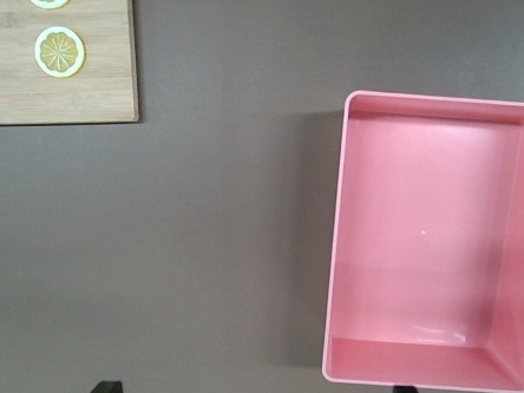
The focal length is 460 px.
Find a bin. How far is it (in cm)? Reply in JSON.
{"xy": [449, 243], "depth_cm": 59.5}
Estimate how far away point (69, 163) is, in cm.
58.7
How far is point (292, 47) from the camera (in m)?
0.557
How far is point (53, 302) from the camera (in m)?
0.618
